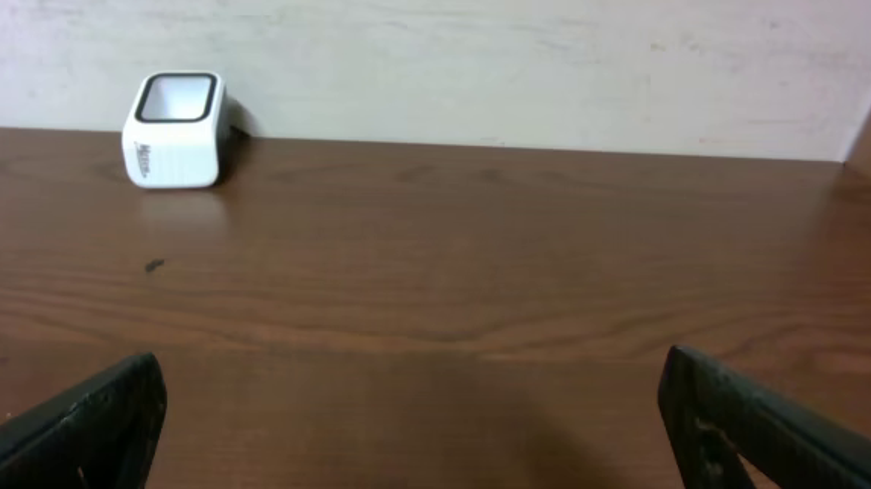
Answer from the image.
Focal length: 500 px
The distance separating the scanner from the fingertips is 44 centimetres.
